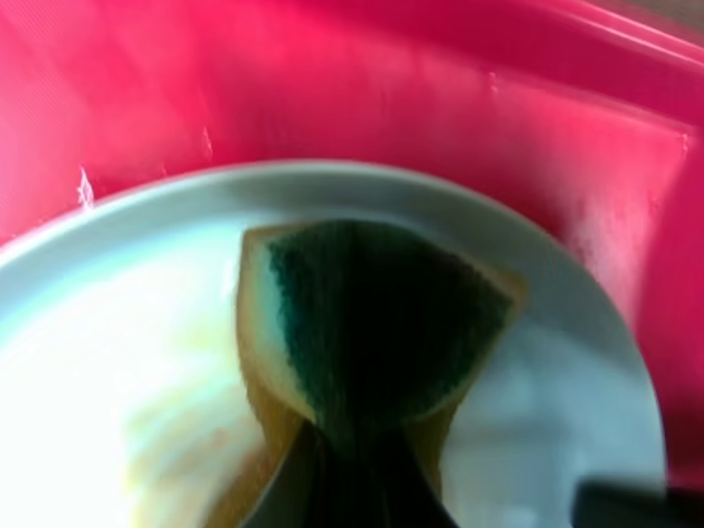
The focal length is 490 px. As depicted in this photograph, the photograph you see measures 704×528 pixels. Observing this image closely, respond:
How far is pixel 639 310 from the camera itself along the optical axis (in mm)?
145

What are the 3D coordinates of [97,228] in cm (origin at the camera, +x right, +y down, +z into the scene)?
(-4.7, -0.7, 9.1)

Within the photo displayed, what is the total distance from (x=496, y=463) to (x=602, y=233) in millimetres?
70

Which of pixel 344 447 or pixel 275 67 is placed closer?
pixel 344 447

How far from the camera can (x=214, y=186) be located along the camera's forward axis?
9.3 cm

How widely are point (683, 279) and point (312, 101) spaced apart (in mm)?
127

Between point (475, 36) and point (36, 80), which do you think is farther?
point (475, 36)

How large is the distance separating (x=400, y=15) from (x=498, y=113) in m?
0.03

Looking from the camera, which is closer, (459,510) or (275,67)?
(275,67)

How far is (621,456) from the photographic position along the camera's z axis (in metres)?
0.12

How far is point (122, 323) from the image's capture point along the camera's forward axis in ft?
0.32

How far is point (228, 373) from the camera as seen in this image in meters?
0.10

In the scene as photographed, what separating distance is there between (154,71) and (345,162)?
42 millimetres

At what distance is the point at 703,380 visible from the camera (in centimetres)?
16.0

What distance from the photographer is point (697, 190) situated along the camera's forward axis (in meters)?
0.15

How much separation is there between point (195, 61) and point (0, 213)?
45 millimetres

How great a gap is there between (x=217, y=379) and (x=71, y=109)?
59mm

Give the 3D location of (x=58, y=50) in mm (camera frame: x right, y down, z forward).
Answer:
(-52, -38, 86)

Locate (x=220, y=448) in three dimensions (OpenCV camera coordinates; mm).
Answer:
(-29, 40, 107)

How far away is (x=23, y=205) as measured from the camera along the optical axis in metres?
0.09

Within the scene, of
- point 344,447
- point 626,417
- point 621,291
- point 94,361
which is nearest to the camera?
point 344,447

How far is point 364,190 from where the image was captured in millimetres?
101

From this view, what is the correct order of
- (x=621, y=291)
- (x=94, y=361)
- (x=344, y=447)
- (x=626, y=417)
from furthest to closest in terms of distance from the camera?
1. (x=621, y=291)
2. (x=626, y=417)
3. (x=94, y=361)
4. (x=344, y=447)
